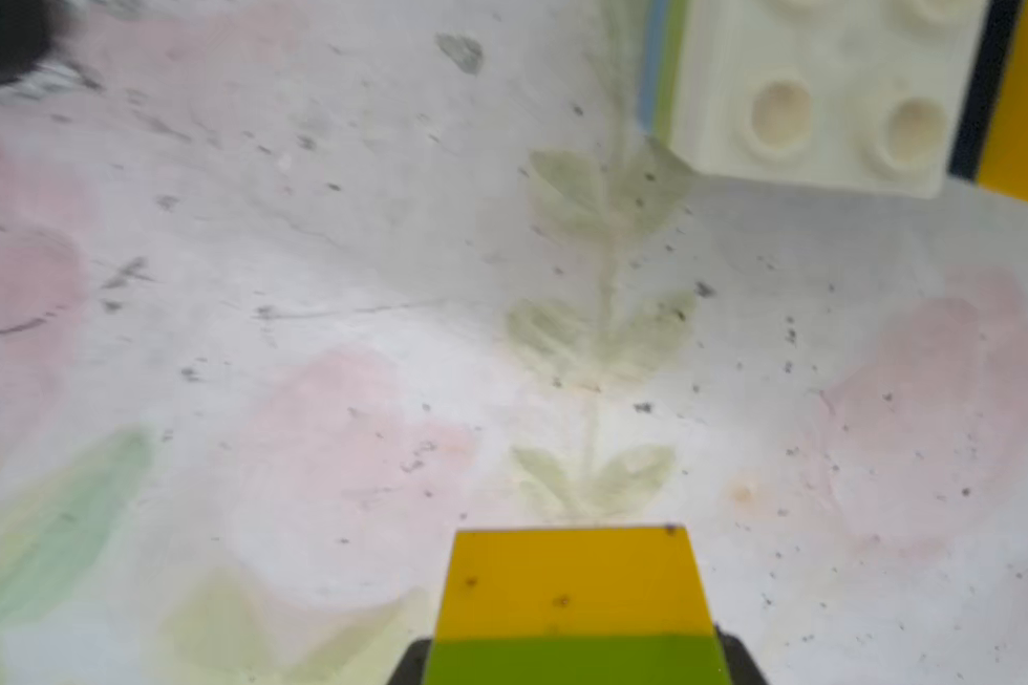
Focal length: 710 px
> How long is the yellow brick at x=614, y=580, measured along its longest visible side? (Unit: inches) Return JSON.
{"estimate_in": 1.2}
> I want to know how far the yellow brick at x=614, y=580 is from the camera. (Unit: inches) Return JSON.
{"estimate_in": 3.4}
